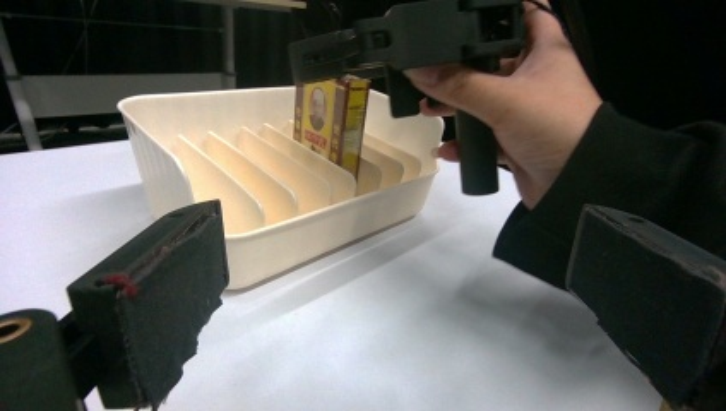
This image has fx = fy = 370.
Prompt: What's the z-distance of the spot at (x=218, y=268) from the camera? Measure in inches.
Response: 3 inches.

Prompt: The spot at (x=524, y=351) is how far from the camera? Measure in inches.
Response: 9 inches.

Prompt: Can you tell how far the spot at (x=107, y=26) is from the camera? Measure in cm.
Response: 155 centimetres.

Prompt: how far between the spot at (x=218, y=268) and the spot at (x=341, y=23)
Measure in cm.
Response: 153 centimetres.

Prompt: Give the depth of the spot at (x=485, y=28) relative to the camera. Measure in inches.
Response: 7 inches.

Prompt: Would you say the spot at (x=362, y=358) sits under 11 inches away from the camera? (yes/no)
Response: Yes.

